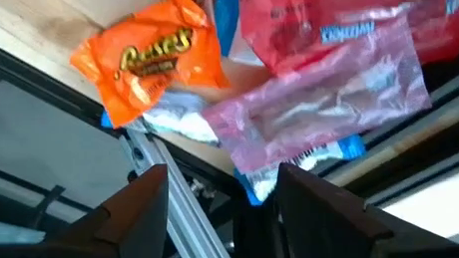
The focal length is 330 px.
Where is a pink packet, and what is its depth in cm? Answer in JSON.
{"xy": [357, 90], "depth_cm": 16.3}
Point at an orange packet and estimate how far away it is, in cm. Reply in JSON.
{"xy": [156, 50], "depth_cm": 15.6}
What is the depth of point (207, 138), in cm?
19.9
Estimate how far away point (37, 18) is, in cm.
17.3
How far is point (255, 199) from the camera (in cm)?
22.3
